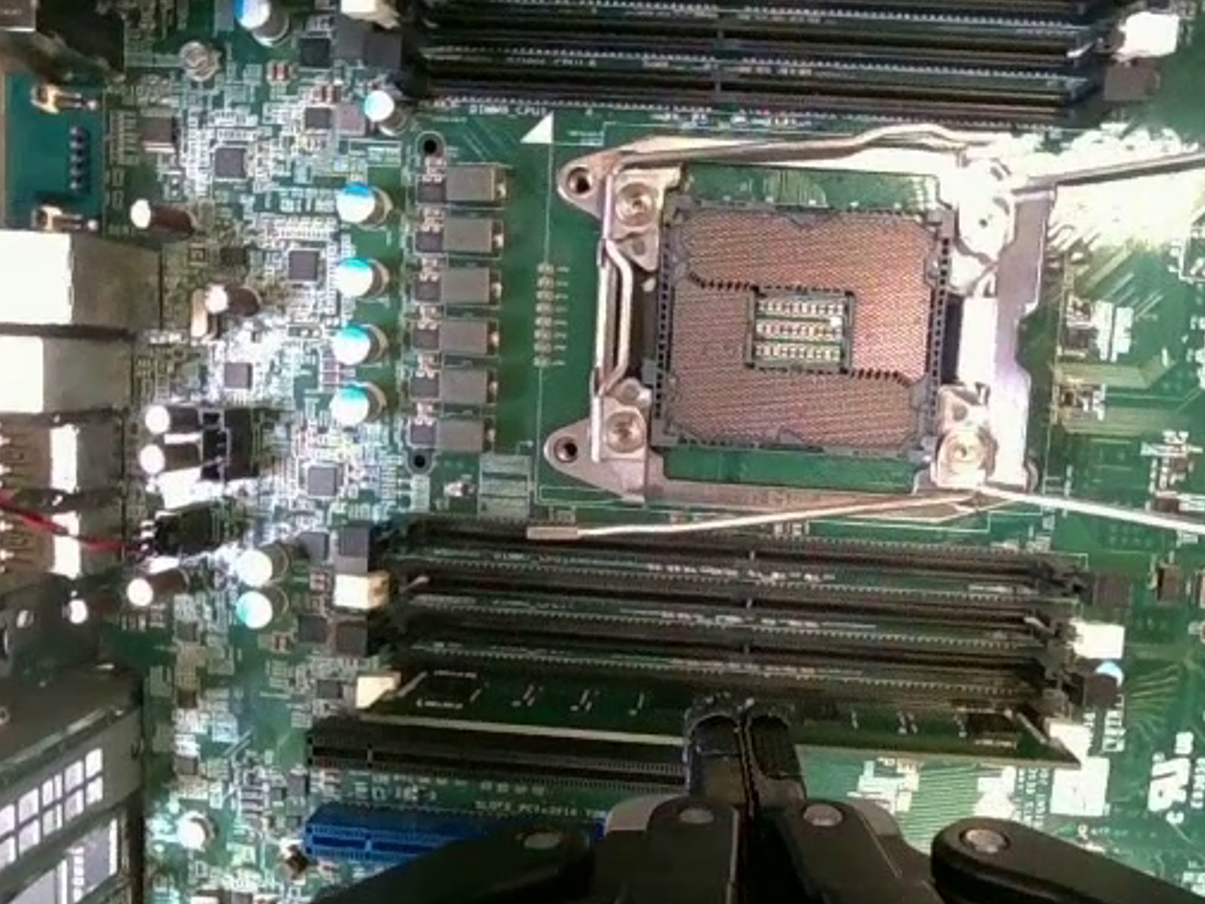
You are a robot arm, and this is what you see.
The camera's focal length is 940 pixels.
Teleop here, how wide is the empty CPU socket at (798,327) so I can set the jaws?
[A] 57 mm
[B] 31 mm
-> A
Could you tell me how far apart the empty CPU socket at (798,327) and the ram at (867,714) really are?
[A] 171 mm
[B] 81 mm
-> B
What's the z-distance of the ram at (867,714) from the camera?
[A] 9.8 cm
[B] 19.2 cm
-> B
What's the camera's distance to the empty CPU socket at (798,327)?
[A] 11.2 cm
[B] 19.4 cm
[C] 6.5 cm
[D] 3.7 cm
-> B
